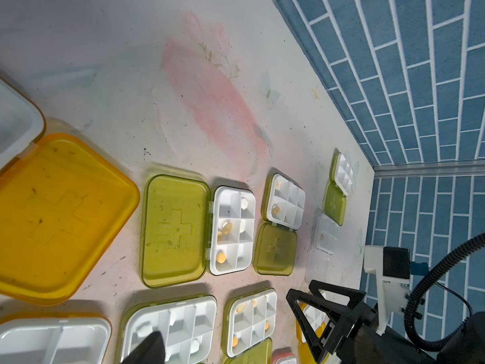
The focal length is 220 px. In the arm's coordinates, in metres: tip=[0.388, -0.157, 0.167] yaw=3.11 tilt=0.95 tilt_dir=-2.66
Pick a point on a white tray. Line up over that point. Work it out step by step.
White tray: pixel (184, 320)
Going straight down, the gripper lands at: (122, 262)
Gap right in the image ≈ 0.050 m
Gap up in the image ≈ -0.065 m
Image right, in the arm's axes = (cos(yaw), sin(yaw)) = (cos(3.11), sin(3.11)) = (-1.000, 0.032)
Image up, in the arm's axes = (-sin(yaw), cos(yaw)) = (-0.032, -1.000)
Move = gap right * image right + gap up * image up = 0.050 * (-1.000, 0.032) + (-0.065) * (-0.032, -1.000) = (-0.048, 0.067) m
Target = tip + move = (0.388, -0.157) + (-0.048, 0.067) = (0.340, -0.090) m
Distance to move = sqrt((-0.048)^2 + 0.067^2) = 0.082 m
Already lined up (within 0.02 m)? 0.082 >= 0.02, so no
